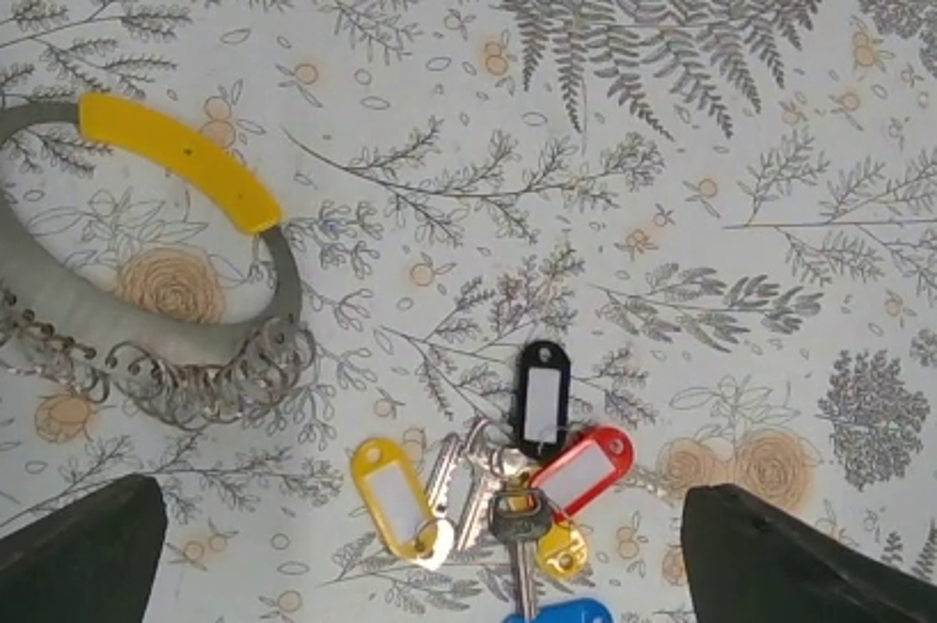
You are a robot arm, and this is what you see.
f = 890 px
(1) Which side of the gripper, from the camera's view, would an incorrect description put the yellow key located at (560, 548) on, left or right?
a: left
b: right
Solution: a
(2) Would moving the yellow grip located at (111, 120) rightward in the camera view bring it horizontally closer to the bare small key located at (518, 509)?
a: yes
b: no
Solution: a
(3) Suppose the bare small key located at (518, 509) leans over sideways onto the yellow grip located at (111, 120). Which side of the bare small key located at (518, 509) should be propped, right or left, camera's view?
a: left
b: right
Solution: a
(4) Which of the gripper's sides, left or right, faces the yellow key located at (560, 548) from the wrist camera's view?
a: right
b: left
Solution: a
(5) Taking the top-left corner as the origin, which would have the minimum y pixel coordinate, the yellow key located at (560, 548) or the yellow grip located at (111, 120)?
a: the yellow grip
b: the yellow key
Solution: a
